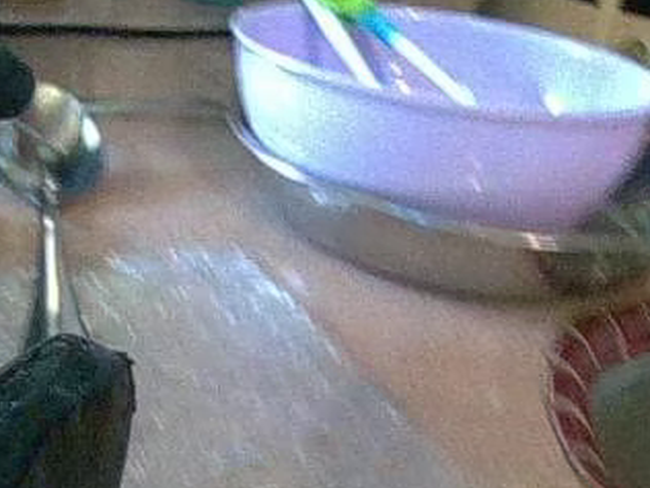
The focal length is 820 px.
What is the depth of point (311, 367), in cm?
21.5
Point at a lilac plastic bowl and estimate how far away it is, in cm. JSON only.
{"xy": [521, 71], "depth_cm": 33.2}
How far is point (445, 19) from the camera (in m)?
0.339
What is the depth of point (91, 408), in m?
0.083
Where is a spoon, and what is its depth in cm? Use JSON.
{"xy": [46, 153], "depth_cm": 28.1}
